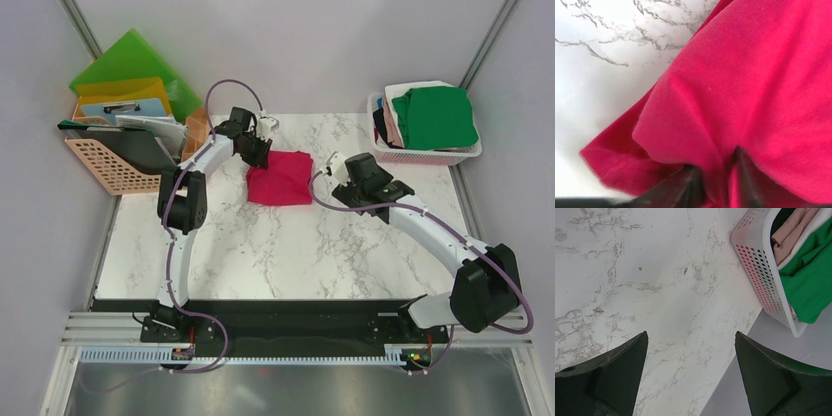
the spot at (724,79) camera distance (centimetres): 12
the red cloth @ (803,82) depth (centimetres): 13
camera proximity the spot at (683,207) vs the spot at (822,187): spot at (683,207)
